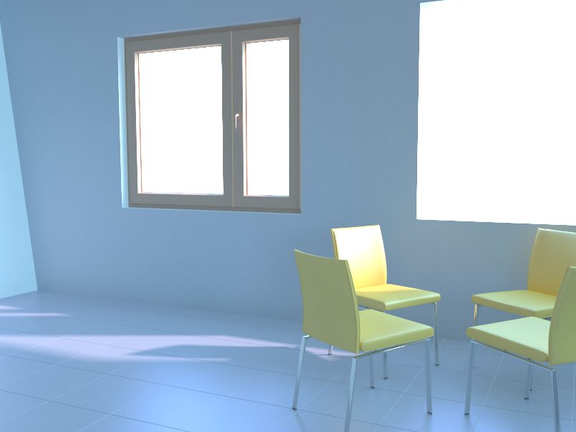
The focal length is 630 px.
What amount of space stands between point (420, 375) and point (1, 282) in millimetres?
3383

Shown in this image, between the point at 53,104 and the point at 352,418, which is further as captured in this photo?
the point at 53,104

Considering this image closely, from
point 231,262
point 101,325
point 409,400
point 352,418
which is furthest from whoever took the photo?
point 231,262

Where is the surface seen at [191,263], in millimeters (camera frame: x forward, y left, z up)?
(4524, 696, -343)

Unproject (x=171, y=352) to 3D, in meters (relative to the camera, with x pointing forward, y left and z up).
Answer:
(3.52, 0.65, -0.77)

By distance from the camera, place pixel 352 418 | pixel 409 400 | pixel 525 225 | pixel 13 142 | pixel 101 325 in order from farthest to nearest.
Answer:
pixel 13 142 > pixel 101 325 > pixel 525 225 > pixel 409 400 > pixel 352 418

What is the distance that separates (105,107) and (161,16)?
0.81 m

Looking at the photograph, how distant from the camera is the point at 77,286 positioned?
5002 millimetres

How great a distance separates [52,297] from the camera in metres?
4.91

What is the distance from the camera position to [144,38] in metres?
4.62

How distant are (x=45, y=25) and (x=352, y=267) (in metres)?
3.21

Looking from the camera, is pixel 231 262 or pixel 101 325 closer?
pixel 101 325

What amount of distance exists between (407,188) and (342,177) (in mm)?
423

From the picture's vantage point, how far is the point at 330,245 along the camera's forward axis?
406 centimetres

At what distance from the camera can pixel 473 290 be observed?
3700 millimetres

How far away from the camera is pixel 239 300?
4.38m

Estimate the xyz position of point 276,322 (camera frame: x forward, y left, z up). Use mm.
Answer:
(4163, 76, -705)

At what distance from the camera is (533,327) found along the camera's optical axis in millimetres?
2634

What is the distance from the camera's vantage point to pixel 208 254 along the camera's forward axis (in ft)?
14.6

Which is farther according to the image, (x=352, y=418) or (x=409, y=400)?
(x=409, y=400)

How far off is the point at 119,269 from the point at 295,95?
1925 millimetres

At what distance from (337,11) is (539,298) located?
206cm

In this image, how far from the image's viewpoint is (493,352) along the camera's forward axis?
353cm
